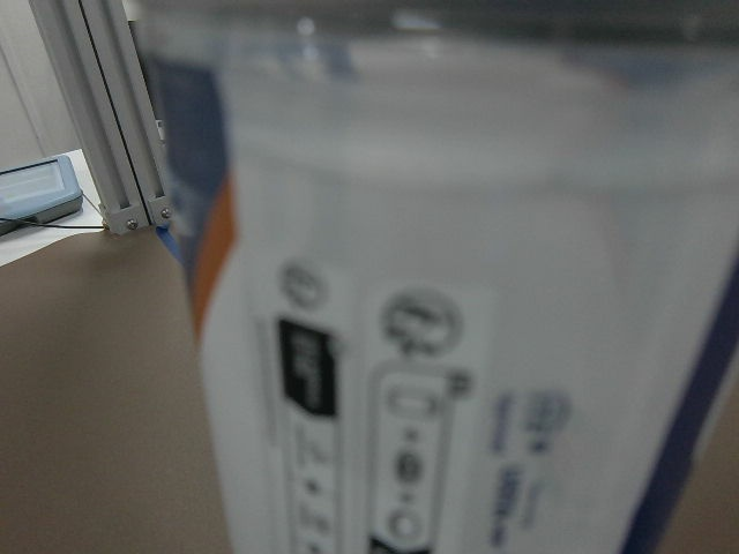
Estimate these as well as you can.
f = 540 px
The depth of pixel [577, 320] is 5 inches.
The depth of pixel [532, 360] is 5 inches.
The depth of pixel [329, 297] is 4 inches.
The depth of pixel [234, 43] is 6 inches.
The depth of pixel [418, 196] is 4 inches.
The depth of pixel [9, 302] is 16 inches.
